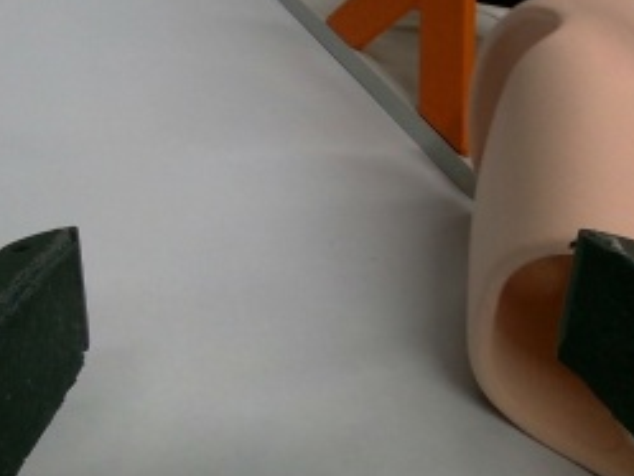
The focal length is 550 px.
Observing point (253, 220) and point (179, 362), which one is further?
point (253, 220)

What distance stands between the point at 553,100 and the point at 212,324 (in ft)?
0.396

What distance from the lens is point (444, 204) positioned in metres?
0.259

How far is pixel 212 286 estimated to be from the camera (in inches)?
6.88

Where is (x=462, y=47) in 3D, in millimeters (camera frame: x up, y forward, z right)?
(91, 265, 68)

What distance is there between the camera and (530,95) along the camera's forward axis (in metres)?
0.174

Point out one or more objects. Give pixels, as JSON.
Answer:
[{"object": "slipper", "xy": [627, 227]}]

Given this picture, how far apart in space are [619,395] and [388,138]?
214mm

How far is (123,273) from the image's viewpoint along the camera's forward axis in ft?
0.543

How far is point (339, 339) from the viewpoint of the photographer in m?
0.177

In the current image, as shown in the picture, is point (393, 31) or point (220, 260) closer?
point (220, 260)

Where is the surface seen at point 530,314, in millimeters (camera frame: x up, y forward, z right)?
(-24, 185, 69)

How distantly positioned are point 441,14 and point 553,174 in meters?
0.153

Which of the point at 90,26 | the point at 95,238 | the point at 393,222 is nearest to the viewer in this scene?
the point at 95,238

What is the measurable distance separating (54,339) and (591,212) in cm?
11.4

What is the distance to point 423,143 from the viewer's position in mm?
291

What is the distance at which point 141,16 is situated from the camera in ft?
0.993

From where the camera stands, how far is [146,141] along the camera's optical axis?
0.219 meters
